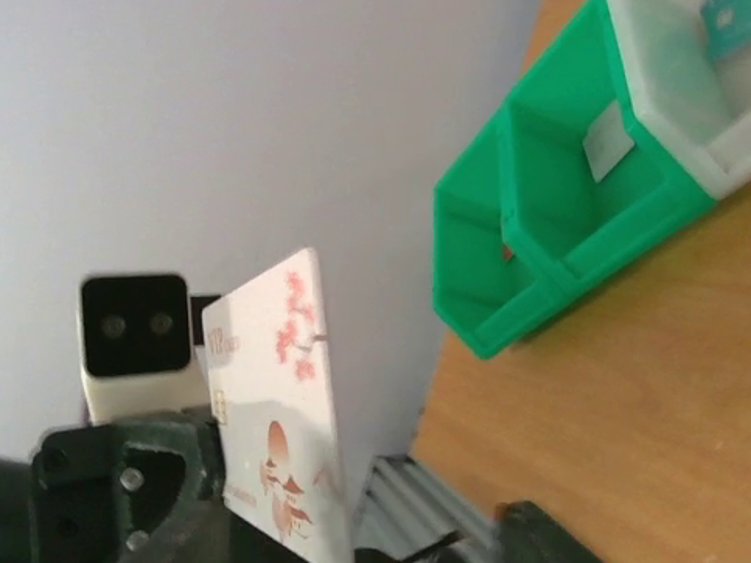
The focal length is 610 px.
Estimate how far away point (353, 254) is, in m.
0.715
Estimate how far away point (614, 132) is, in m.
0.479
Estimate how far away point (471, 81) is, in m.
0.733
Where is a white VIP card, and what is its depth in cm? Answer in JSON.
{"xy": [266, 333], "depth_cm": 11.9}
